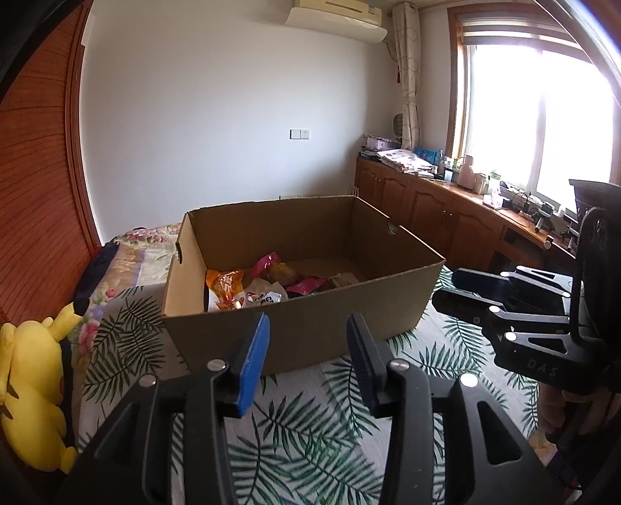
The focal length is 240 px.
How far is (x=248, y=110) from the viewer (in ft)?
5.292

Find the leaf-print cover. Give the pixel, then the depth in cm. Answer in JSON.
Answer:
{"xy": [303, 435], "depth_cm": 19.4}

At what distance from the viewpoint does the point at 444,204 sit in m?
1.326

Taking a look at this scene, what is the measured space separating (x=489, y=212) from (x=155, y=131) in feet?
7.736

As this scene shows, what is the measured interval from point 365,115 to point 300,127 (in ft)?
2.171

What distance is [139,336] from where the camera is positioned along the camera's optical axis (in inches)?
10.73

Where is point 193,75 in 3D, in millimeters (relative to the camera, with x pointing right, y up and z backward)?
(-892, 1406, -1281)

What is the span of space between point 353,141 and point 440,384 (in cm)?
234.0

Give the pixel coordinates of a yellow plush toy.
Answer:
(35, 389)

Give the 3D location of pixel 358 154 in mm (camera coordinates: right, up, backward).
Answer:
(489, 1015, -2148)

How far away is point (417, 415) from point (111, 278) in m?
0.949

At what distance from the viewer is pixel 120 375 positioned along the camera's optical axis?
0.211m

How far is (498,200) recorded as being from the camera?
1058mm

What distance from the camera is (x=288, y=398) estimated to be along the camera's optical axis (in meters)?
0.231

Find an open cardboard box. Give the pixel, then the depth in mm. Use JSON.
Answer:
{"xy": [311, 334], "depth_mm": 230}

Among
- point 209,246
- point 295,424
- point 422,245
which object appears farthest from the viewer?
point 209,246

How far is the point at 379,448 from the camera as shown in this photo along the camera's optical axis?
0.178 meters

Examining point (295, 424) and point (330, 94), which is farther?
point (330, 94)

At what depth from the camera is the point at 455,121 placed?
1.392 meters

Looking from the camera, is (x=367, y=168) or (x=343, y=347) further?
(x=367, y=168)
